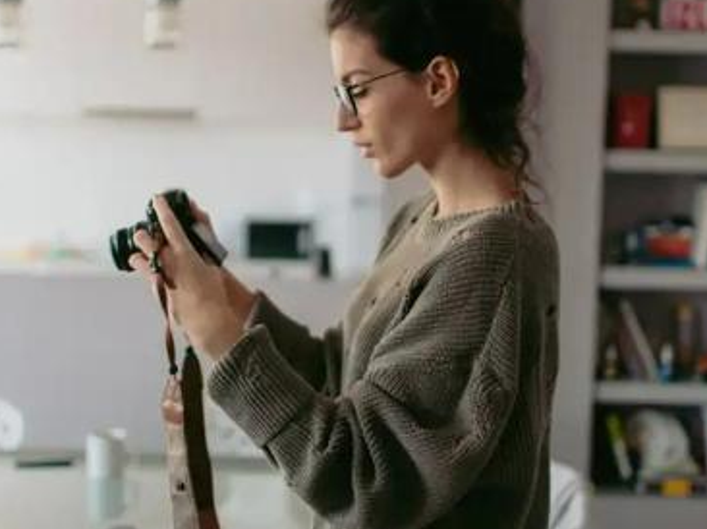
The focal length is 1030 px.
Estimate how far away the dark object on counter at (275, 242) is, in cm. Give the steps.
Opposite edges: (244, 239), (314, 240)
Physical span ≈ 36.1 cm
Apparent span = √((314 - 244)² + (240 - 239)²) = 70 px
Distance = focal length · physical span / apparent span = 1030 · 36.1 / 70 = 531.2 cm
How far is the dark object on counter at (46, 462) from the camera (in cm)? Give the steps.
Opposite edges: (15, 464), (77, 460)
Physical span ≈ 14.2 cm
Apparent span = √((77 - 15)² + (464 - 460)²) = 62 px
Distance = focal length · physical span / apparent span = 1030 · 14.2 / 62 = 235.9 cm
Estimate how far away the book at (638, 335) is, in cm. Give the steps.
Opposite edges: (619, 300), (652, 381)
Physical span ≈ 26.6 cm
Apparent span = √((652 - 619)² + (381 - 300)²) = 87 px
Distance = focal length · physical span / apparent span = 1030 · 26.6 / 87 = 314.9 cm
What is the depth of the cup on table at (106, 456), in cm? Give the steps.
Opposite edges: (105, 429), (105, 478)
Physical span ≈ 10.6 cm
Apparent span = 478 - 429 = 49 px
Distance = focal length · physical span / apparent span = 1030 · 10.6 / 49 = 222.8 cm
